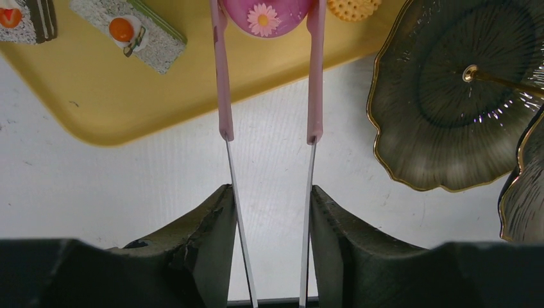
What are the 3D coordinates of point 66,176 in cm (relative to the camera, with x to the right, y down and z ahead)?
(-19.5, 1.8, 25.6)

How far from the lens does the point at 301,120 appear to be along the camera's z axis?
0.270m

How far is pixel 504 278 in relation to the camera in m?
0.031

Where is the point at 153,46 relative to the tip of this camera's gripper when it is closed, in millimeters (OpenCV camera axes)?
(-79, -91, 32)

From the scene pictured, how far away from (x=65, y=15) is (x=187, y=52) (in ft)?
0.274

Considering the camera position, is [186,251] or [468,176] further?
[468,176]

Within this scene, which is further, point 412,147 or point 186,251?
point 412,147

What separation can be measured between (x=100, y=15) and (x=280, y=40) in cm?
12.6

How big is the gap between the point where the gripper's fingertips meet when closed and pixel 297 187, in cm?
16.5

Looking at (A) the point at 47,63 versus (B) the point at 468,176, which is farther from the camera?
(B) the point at 468,176

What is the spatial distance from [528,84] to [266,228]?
1.045ft

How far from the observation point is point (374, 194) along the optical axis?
33.9 cm

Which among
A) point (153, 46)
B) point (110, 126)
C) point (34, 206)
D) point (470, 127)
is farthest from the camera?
point (470, 127)

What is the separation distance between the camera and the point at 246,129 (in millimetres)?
264

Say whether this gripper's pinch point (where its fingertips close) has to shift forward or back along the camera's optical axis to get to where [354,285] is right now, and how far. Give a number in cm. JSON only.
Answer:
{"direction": "back", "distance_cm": 8.9}

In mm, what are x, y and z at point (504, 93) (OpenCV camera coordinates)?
(239, -66, 287)

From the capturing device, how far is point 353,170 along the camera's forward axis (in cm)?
31.3

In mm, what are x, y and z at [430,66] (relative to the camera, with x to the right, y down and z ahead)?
(145, -85, 259)

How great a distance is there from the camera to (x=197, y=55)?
0.726ft

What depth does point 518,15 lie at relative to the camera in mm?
246

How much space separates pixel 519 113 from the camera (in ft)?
0.964

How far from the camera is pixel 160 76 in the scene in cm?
22.4

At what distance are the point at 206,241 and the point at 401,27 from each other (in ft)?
0.686

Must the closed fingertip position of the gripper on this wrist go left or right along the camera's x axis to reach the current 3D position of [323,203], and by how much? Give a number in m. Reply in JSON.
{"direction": "right", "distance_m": 0.021}

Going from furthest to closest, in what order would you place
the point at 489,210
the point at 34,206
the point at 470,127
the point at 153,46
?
the point at 489,210 > the point at 470,127 > the point at 34,206 > the point at 153,46

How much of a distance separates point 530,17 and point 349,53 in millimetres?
170

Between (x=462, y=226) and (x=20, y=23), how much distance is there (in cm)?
52.3
